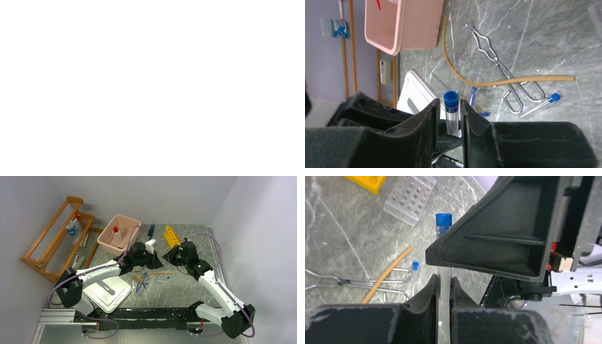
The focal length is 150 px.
With respect to the fingers, the tan rubber hose at <488, 84> is located on the right.
With the gripper as reference, the smaller capped tube at <540, 104> sits to the right.
The remaining forward travel before the fingers are even with the tan rubber hose at <488, 84> is fifteen centimetres.
Along the gripper's pointing direction, the smaller capped tube at <540, 104> lies ahead of the fingertips by seven centimetres.
